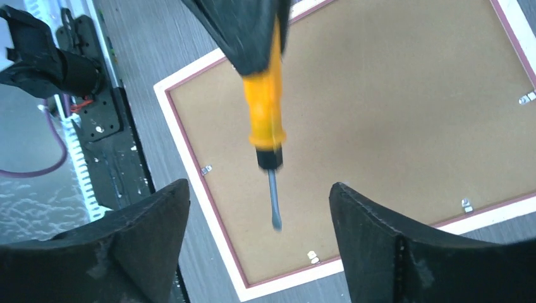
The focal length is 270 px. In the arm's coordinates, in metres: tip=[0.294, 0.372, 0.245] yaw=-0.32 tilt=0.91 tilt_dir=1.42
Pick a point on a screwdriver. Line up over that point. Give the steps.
Screwdriver: pixel (265, 107)
Going straight down, the gripper lands at: (297, 171)
Offset right in the picture ≈ 0.009 m (measured in the arm's xy plane; from this camera angle, the point appears left of the landing spot)
Offset up in the picture ≈ 0.040 m
Picture right, in the arm's axes = (cos(yaw), sin(yaw)) = (cos(-0.32), sin(-0.32)) = (0.949, -0.315)
Picture up, in the arm's axes = (-sin(yaw), cos(yaw)) = (0.315, 0.949)
Move = offset right · picture right + offset up · picture up = 0.009 · (0.949, -0.315) + 0.040 · (0.315, 0.949) = (0.021, 0.035) m
Target = tip + move = (0.294, 0.372) + (0.021, 0.035) = (0.315, 0.407) m
Length of the move = √(0.021² + 0.035²) = 0.041 m
Lined up before moving (within 0.02 m)? 0.041 ≥ 0.02, so no
